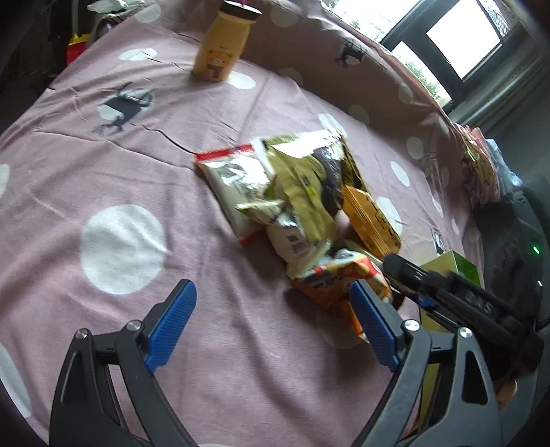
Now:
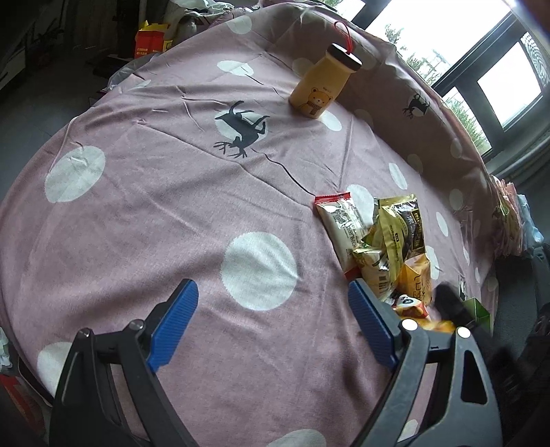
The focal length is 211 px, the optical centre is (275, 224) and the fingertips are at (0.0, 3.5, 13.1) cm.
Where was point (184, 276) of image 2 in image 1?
[49, 263]
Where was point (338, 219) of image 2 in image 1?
[225, 173]
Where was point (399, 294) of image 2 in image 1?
[336, 249]
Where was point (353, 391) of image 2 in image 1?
[278, 397]
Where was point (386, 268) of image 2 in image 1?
[294, 223]
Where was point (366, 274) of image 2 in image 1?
[273, 237]
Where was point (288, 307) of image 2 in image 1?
[155, 289]
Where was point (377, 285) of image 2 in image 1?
[291, 249]
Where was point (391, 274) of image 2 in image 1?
[307, 231]
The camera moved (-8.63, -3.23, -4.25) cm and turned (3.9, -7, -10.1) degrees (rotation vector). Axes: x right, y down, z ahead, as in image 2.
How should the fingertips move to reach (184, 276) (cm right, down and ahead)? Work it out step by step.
In image 1: (49, 263)
Lens distortion: too large to triangulate
Estimated depth ≈ 14.1 cm
Right of the camera ≈ -6.7 cm
Down from the camera ≈ 3.8 cm
Offset = (right, down, depth) - fingertips = (-6.7, 3.8, 14.1) - (0.0, 3.5, 13.1) = (-6.7, 0.3, 1.0) cm
Between the fingers? no
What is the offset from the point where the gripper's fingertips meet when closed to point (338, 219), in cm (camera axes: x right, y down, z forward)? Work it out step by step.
In image 1: (225, 173)
Lens distortion: small
Without the rotation = (225, 173) rotated by (-3.9, 7, 10.1) degrees = (260, 183)
Parallax in x = 260 - 338 = -78 px
Pixels from centre = 260 - 275 = -15 px
Depth = (focal length * move right - pixels from centre * move ahead) / parallax = (211 * (-8.63) - (-15) * (-4.25)) / (-78) = (-1820.93 - 63.75) / (-78) = -1884.68 / (-78) = 24.2 cm
Right of the camera ≈ 7.3 cm
Down from the camera ≈ -0.7 cm
Offset = (right, down, depth) - fingertips = (7.3, -0.7, 24.2) - (0.0, 3.5, 13.1) = (7.3, -4.2, 11.1) cm
Between the fingers? no
